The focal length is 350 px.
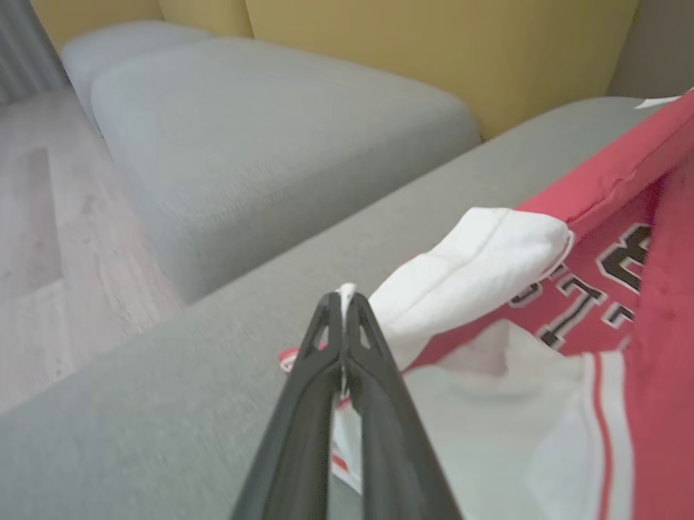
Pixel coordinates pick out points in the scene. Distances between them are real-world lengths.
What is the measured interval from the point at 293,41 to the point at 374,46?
0.398 metres

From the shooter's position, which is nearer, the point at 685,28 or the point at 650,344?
the point at 650,344

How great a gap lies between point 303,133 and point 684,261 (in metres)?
0.460

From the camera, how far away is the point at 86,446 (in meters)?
0.190

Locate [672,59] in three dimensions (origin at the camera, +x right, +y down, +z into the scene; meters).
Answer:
(0.612, -0.379, 0.652)

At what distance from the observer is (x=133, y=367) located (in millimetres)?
229

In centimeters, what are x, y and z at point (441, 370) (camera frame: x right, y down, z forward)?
(5.0, 5.9, 18.5)

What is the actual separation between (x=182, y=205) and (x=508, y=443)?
448 mm

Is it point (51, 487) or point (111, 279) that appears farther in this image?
point (111, 279)

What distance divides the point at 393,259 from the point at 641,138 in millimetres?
182

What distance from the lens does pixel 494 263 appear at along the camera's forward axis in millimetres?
144

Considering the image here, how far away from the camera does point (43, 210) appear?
1177 millimetres

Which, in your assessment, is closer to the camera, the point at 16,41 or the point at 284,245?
the point at 284,245

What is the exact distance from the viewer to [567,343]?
19.5cm

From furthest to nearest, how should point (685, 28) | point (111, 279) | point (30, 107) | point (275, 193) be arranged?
point (30, 107)
point (111, 279)
point (685, 28)
point (275, 193)

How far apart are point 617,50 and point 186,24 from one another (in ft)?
6.084

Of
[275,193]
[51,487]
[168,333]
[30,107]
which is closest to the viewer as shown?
[51,487]

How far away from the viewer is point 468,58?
648 mm

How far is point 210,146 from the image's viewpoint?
0.528m

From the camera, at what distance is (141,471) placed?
0.176 meters

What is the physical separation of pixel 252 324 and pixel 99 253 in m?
0.950

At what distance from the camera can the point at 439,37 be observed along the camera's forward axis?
2.222 ft

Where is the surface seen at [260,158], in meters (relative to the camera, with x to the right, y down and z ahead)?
(-0.120, -0.141, 0.496)
